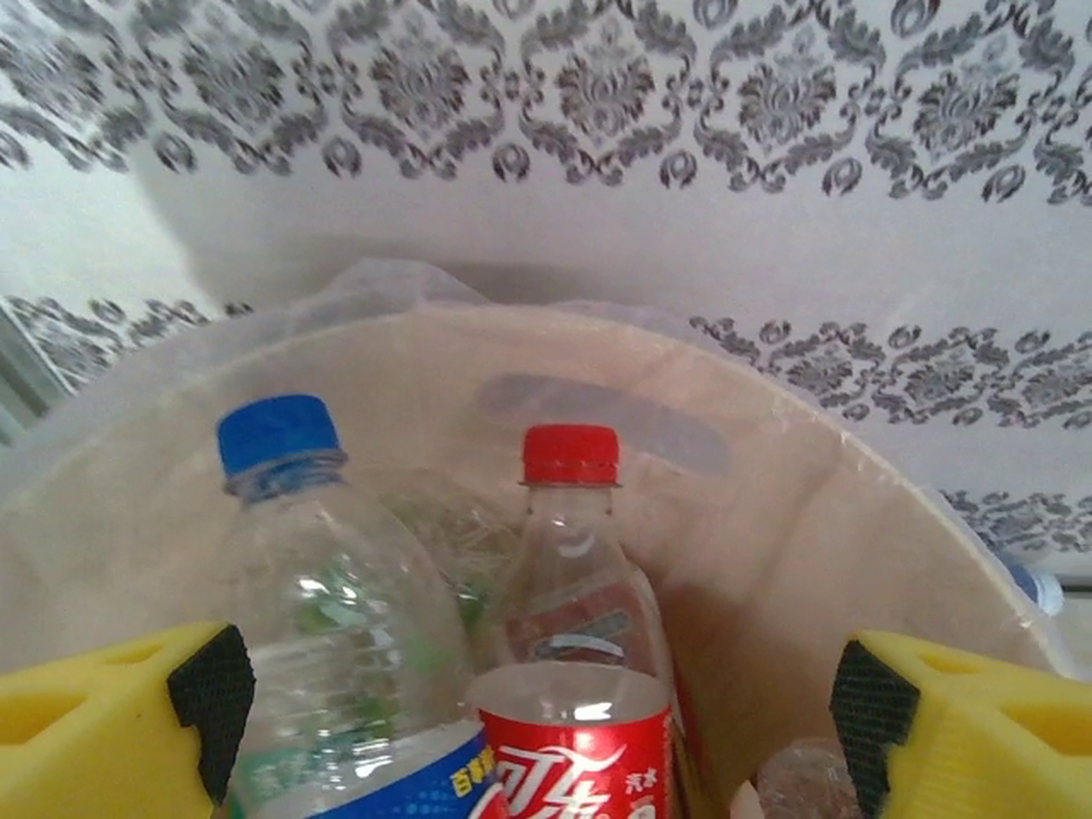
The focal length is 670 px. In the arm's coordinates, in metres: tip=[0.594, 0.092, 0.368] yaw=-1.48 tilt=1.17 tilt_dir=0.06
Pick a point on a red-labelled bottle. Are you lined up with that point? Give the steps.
Red-labelled bottle: pixel (574, 749)
Going straight down, the gripper lands at: (514, 805)
Error right in the image ~ 0.015 m
Error up in the image ~ 0.012 m
Image right, in the arm's axes = (cos(yaw), sin(yaw)) = (cos(-1.48), sin(-1.48)) = (0.091, -0.996)
Image up, in the arm's axes = (-sin(yaw), cos(yaw)) = (0.996, 0.091)
Move = error right * image right + error up * image up = 0.015 * (0.091, -0.996) + 0.012 * (0.996, 0.091) = (0.013, -0.014) m
New position = tip + move = (0.594, 0.092) + (0.013, -0.014) = (0.607, 0.078) m
Length of the move = sqrt(0.013**2 + (-0.014)**2) = 0.019 m
Lined up (within 0.02 m)? 0.019 < 0.02, so yes
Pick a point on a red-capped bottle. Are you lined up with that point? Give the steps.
Red-capped bottle: pixel (574, 546)
Going straight down, the gripper lands at: (514, 805)
Error right in the image ~ 0.018 m
Error up in the image ~ 0.077 m
Image right, in the arm's axes = (cos(yaw), sin(yaw)) = (cos(-1.48), sin(-1.48)) = (0.091, -0.996)
Image up, in the arm's axes = (-sin(yaw), cos(yaw)) = (0.996, 0.091)
Move = error right * image right + error up * image up = 0.018 * (0.091, -0.996) + 0.077 * (0.996, 0.091) = (0.078, -0.011) m
New position = tip + move = (0.594, 0.092) + (0.078, -0.011) = (0.672, 0.081) m
Length of the move = sqrt(0.078**2 + (-0.011)**2) = 0.079 m
Lined up (within 0.02 m)? 0.079 >= 0.02, so no
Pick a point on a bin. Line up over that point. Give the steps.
Bin: pixel (777, 495)
Going straight down, the gripper lands at: (514, 805)
Error right in the image ~ 0.079 m
Error up in the image ~ 0.082 m
Image right, in the arm's axes = (cos(yaw), sin(yaw)) = (cos(-1.48), sin(-1.48)) = (0.091, -0.996)
Image up, in the arm's axes = (-sin(yaw), cos(yaw)) = (0.996, 0.091)
Move = error right * image right + error up * image up = 0.079 * (0.091, -0.996) + 0.082 * (0.996, 0.091) = (0.089, -0.071) m
New position = tip + move = (0.594, 0.092) + (0.089, -0.071) = (0.683, 0.021) m
Length of the move = sqrt(0.089**2 + (-0.071)**2) = 0.114 m
Lined up to begin with (within 0.02 m)? 0.114 >= 0.02, so no
